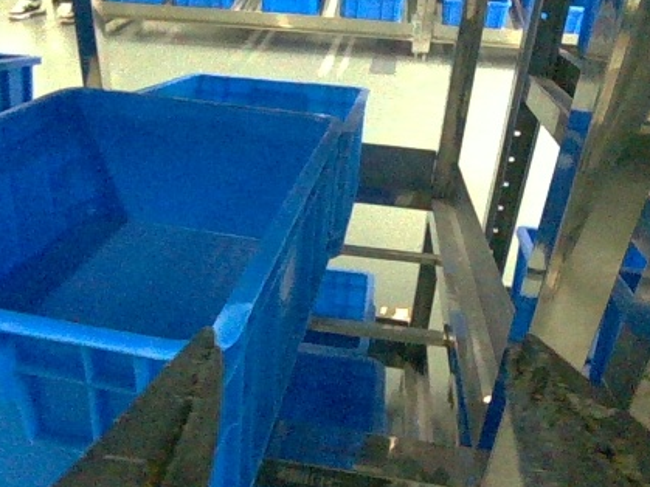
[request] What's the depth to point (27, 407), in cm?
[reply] 32.0 cm, roughly.
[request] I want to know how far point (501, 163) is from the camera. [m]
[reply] I'd say 1.060 m.
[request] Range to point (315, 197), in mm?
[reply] Point (315, 197) sits about 522 mm away.
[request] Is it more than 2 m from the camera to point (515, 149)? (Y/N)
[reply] N
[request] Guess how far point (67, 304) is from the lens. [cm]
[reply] I'd estimate 60.3 cm.
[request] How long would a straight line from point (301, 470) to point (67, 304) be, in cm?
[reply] I'd say 29.4 cm.
